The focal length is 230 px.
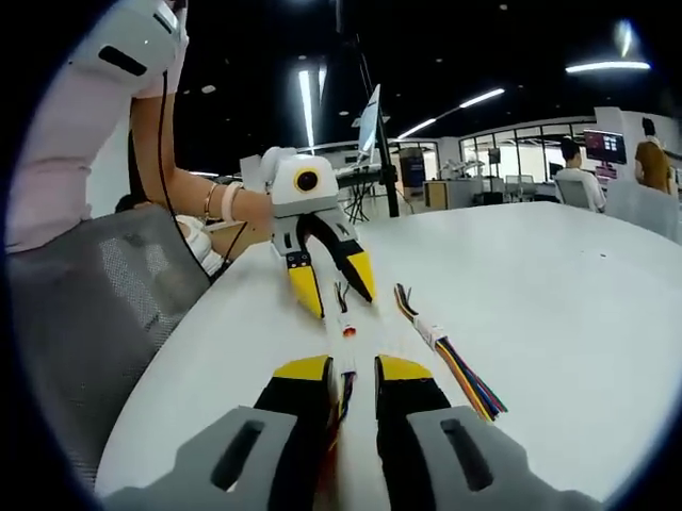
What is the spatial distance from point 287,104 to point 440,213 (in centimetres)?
390.2

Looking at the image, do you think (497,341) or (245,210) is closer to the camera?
(497,341)

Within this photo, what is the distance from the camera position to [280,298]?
0.236m

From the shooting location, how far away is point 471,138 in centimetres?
500.5

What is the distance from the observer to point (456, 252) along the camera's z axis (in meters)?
0.287

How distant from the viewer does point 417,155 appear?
200.58 inches

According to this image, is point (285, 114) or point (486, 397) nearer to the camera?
point (486, 397)

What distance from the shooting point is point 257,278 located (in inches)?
12.16

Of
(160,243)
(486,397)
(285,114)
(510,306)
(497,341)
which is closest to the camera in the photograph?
(486,397)

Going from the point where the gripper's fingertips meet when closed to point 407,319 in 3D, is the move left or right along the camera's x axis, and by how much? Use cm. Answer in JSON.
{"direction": "right", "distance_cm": 3.5}

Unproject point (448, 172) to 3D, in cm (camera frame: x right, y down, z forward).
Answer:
(238.3, -207.9, 471.9)

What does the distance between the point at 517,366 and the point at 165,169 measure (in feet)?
1.571

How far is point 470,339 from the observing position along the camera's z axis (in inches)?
5.15

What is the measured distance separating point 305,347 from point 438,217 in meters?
0.505

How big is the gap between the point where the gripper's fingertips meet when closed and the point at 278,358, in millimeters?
65

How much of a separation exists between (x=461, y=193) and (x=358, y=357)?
17.074 feet

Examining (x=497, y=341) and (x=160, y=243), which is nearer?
(x=497, y=341)

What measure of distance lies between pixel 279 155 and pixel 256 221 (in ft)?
0.313

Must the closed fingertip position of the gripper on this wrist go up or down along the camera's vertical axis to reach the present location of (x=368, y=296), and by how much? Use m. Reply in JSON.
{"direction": "up", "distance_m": 0.024}

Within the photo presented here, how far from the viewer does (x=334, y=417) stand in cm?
9.3

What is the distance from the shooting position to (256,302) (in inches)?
9.18

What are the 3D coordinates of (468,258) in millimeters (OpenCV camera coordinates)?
(156, -2, 263)

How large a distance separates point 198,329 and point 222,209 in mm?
170

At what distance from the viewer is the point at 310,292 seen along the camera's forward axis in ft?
0.587

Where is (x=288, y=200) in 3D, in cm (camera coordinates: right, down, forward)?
(-6.4, -6.3, 22.7)

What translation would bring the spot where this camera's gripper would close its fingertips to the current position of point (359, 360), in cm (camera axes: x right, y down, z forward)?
(-0.4, 0.9, 0.7)

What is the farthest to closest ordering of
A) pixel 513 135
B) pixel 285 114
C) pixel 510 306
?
pixel 513 135, pixel 285 114, pixel 510 306
